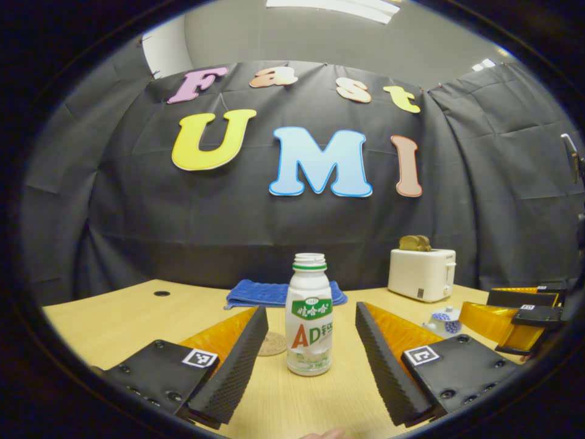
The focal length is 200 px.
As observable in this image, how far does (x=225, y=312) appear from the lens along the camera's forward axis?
440 mm

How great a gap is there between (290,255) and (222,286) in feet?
0.93

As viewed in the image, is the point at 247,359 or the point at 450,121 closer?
the point at 247,359

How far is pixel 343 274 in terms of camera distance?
2.155 feet

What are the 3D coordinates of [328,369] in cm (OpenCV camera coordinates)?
(4.9, 26.4, 21.1)

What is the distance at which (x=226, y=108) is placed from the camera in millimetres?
714

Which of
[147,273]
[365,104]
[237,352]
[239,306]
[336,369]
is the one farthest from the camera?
[365,104]

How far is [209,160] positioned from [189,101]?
46.9 cm

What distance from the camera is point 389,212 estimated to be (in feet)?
2.27

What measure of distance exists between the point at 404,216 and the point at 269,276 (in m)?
0.59

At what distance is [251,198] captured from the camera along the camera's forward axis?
0.67 metres

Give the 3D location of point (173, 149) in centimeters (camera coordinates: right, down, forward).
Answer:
(-51.3, -33.6, 66.8)

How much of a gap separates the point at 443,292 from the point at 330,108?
0.93 m

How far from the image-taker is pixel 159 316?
33.9 centimetres

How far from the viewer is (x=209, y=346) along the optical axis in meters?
0.08

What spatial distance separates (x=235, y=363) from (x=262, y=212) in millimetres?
609

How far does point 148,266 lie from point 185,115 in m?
0.78

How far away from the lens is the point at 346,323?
1.199 ft

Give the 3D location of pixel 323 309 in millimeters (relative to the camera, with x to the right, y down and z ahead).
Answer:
(35, 120, 205)

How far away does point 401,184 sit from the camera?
0.70m

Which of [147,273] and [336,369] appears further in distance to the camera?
[147,273]

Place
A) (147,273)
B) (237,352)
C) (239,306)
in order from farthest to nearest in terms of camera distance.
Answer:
(147,273), (239,306), (237,352)
